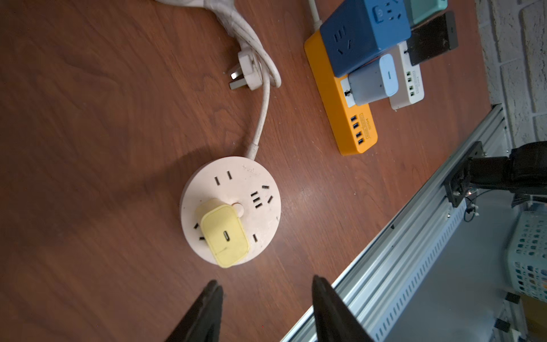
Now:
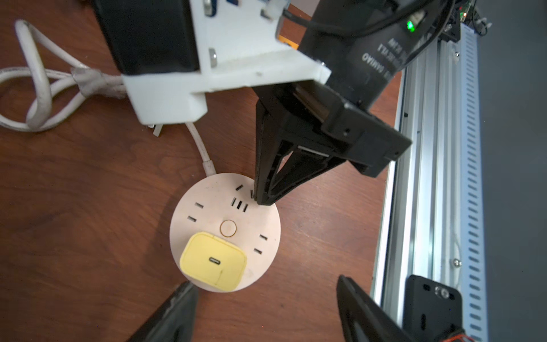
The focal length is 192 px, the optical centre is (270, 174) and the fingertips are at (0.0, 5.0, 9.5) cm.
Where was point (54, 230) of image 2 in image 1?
[94, 87]
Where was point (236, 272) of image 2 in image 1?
[235, 256]
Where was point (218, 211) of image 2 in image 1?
[239, 191]
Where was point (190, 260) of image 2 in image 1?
[208, 223]
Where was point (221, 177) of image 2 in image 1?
[258, 168]
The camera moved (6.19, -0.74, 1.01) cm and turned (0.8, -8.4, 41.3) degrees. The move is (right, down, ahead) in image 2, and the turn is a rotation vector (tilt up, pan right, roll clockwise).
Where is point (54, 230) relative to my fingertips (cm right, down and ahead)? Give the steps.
Same point in image 1: (94, 87)
Lens distortion: small
Corrected for the turn = (94, 87) rotated by (-0.8, 8.4, -41.3) degrees = (128, 212)
Parallax in x = 128 - 54 = 74 px
Pixels from centre = 128 - 270 = -142 px
Depth = (focal length * move right - pixels from centre * move ahead) / parallax = (192 * 6.19 - (-142) * 1.01) / 74 = (1188.48 - (-143.42)) / 74 = 1331.9 / 74 = 18.0 cm
Right of the camera: about -20.4 cm
Down from the camera: about 4.9 cm
Offset = (right, down, depth) - fingertips = (-20.4, 4.9, 18.0) - (0.0, 5.0, 9.5) = (-20.4, -0.1, 8.5) cm
If I closed now, would that point be between the fingertips? no
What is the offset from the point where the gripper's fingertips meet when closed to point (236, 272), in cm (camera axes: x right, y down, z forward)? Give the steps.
Same point in image 1: (235, 256)
Lens distortion: small
Corrected for the turn = (235, 256) rotated by (-0.8, 8.4, -41.3) degrees = (325, 253)
Parallax in x = 325 - 236 = 89 px
Pixels from centre = 325 - 270 = 55 px
Depth = (focal length * move right - pixels from centre * move ahead) / parallax = (192 * 6.19 - 55 * 1.01) / 89 = (1188.48 - 55.55) / 89 = 1132.93 / 89 = 12.7 cm
Right of the camera: about -2.2 cm
Down from the camera: about 6.0 cm
Offset = (right, down, depth) - fingertips = (-2.2, 6.0, 12.7) - (0.0, 5.0, 9.5) = (-2.2, 1.0, 3.2) cm
If I closed now, would that point be between the fingertips? no
